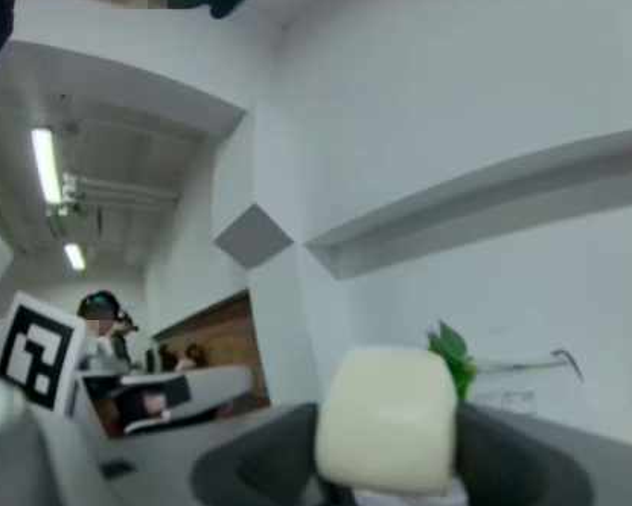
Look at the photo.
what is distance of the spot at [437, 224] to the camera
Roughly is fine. Approximately 680 mm.
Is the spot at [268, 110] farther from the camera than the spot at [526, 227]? Yes.
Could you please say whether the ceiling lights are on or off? They appear to be on.
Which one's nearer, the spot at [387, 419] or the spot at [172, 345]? The spot at [387, 419] is in front.
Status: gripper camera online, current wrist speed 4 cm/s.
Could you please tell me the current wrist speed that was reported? 4 cm/s
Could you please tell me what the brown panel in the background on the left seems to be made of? It looks like wood.
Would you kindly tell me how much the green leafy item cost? Sorry, the photo can't tell me that.
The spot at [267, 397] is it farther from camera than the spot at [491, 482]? Yes.
